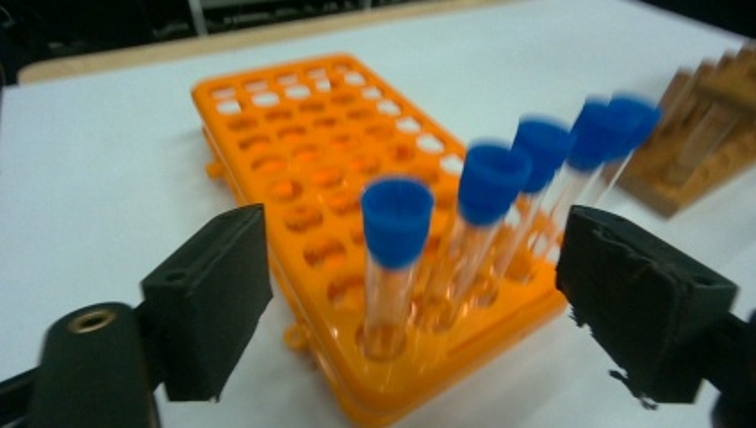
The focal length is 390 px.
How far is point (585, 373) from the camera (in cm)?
18.5
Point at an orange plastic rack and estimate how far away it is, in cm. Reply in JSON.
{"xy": [312, 129], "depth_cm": 23.1}
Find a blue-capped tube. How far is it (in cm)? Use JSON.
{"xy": [544, 138], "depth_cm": 10.6}
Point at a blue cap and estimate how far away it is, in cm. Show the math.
Location: (398, 198)
Endpoints: (396, 177), (396, 268)
Size in the image = 268 − 177 = 91 px
Physical size ≈ 2.1 cm
Distance from the camera = focal length × physical size ÷ size in the image = 390 × 2.1 ÷ 91 = 9.0 cm
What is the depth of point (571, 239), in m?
0.092
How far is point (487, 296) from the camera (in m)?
0.153
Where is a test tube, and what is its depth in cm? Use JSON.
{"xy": [496, 166], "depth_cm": 9.7}
